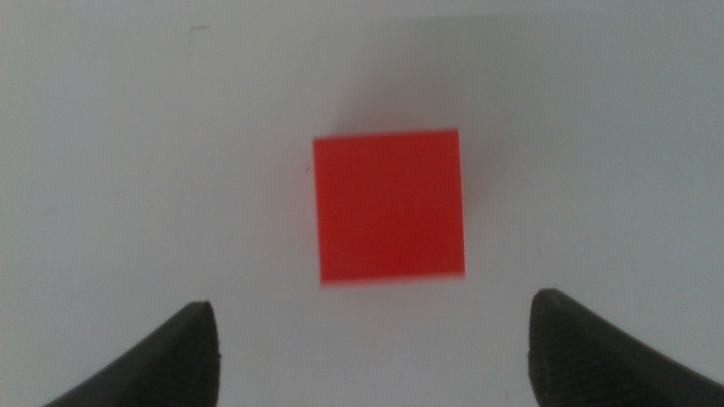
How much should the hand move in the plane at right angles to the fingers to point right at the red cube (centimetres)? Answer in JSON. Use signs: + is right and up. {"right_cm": 0.5, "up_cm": 1.0}
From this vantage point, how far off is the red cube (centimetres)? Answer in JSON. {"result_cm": 17.0}
